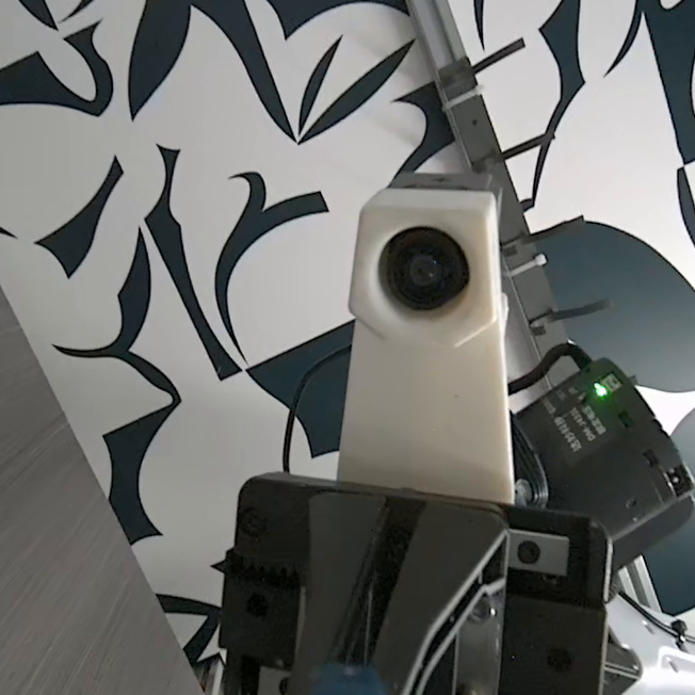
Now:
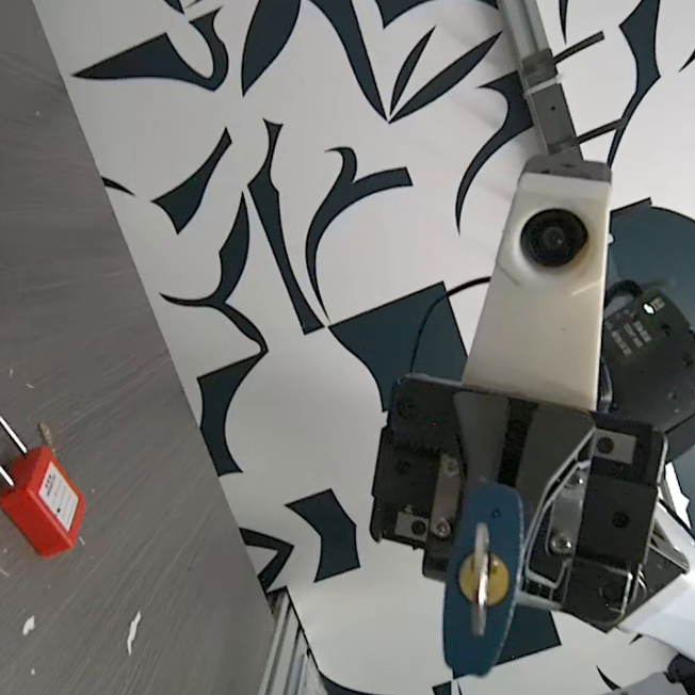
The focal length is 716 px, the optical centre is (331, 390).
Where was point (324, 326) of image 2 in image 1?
[242, 370]
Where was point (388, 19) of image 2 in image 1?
[290, 30]
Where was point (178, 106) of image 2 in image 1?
[58, 134]
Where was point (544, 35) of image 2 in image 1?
[460, 43]
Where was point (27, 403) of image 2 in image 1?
out of view
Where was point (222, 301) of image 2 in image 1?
[124, 349]
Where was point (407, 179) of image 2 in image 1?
[323, 204]
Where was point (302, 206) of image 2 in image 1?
[207, 239]
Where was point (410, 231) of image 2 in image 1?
[330, 261]
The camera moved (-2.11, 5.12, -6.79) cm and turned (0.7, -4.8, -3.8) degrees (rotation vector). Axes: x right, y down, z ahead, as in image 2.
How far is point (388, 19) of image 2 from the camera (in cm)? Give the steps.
Same point in image 1: (290, 30)
Lens distortion: small, but non-square pixels can throw off triangulation
Estimated depth ≈ 73.2 cm
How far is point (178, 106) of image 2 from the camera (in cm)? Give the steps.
Same point in image 1: (58, 134)
Lens distortion: small, but non-square pixels can throw off triangulation
Estimated depth ≈ 75.8 cm
